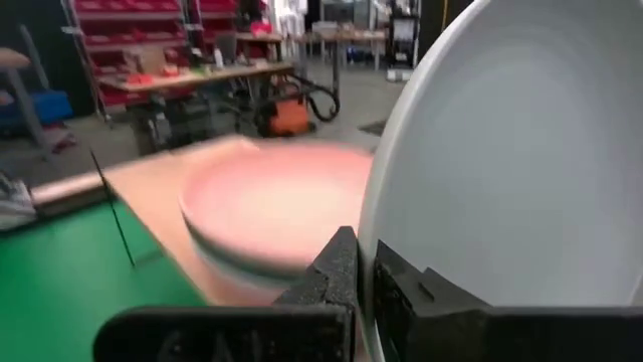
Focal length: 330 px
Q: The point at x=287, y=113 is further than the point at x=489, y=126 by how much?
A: About 2942 mm further away.
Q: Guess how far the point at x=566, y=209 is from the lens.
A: That's 157 mm.
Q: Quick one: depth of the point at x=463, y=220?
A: Roughly 134 mm.
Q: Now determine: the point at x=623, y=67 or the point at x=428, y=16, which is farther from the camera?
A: The point at x=428, y=16, it's more distant.
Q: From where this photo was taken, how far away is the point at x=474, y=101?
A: It's about 123 mm away.
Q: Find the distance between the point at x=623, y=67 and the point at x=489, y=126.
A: About 77 mm.
